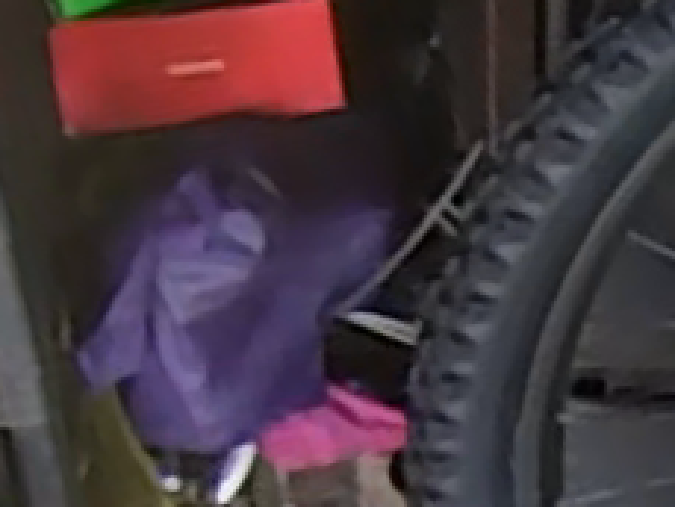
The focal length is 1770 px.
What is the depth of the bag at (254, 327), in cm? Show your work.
Edges: (268, 178), (148, 445)
Physical span ≈ 19.6 cm
Span in pixels = √((268 - 148)² + (445 - 178)²) = 293 px
Distance = focal length · physical span / span in pixels = 1770 · 19.6 / 293 = 118.4 cm
